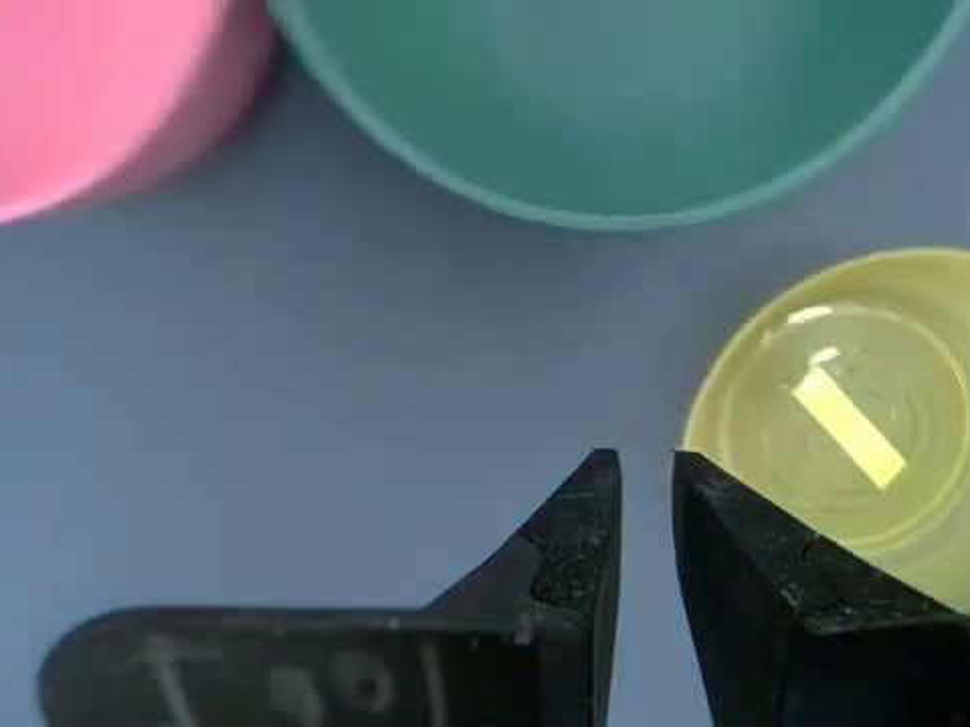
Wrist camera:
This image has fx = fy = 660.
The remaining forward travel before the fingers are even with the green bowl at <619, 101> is 5.1 inches.
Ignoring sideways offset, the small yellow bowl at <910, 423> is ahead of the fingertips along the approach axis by 4.2 inches.
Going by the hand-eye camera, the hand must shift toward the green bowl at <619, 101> up.
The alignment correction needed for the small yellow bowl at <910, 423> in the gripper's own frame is 4.1 inches to the right and 1.6 inches down.
